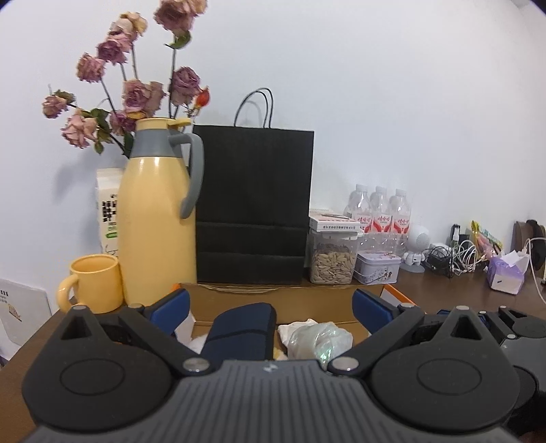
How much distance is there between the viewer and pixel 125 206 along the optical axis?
0.344 m

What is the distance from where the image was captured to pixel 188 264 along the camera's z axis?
1.333 feet

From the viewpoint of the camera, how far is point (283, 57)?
557 mm

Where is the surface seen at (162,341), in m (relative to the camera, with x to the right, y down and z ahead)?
(-0.034, 0.036, 0.069)

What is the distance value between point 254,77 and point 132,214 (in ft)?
1.481

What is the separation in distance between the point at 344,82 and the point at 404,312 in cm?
67.4

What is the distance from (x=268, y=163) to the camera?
50.4 centimetres

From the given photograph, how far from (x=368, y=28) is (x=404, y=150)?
0.401 metres

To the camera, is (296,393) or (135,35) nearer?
(296,393)

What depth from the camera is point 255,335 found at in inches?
8.41

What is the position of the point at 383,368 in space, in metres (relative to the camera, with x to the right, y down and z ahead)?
(0.029, 0.037, 0.055)

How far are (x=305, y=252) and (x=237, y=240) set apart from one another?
0.541 feet

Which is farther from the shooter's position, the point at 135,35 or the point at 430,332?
the point at 135,35

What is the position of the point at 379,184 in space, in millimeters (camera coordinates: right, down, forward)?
(301, -122, 659)

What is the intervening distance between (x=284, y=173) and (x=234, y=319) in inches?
13.17

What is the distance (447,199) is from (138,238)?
86.4cm

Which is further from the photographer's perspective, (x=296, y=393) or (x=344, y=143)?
(x=344, y=143)

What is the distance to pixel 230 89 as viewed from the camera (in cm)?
56.1

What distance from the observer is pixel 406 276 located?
61.3cm

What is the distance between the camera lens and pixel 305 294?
1.211 feet

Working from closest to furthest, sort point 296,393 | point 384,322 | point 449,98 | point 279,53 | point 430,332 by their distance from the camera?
point 296,393 < point 430,332 < point 384,322 < point 279,53 < point 449,98

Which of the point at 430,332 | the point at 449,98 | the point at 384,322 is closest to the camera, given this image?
the point at 430,332

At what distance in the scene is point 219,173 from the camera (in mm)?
502
